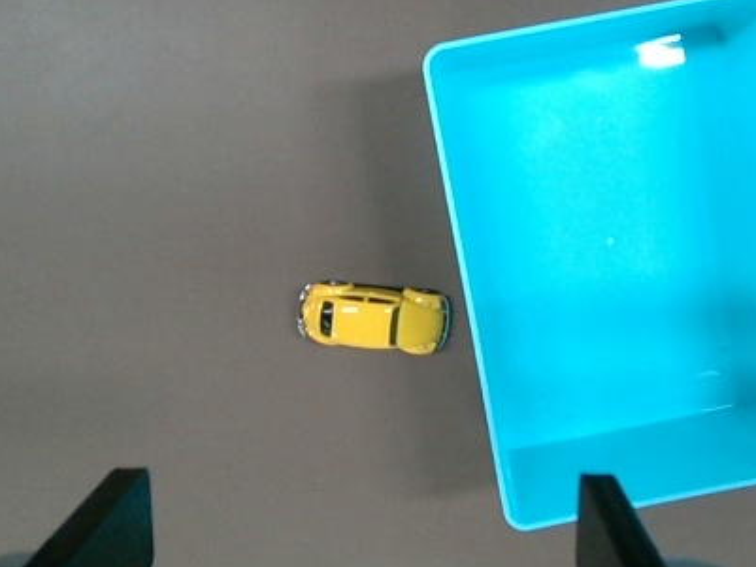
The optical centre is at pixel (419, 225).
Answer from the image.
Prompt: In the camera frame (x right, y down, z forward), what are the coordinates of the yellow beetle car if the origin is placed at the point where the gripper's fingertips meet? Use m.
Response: -0.040, 0.006, 0.367

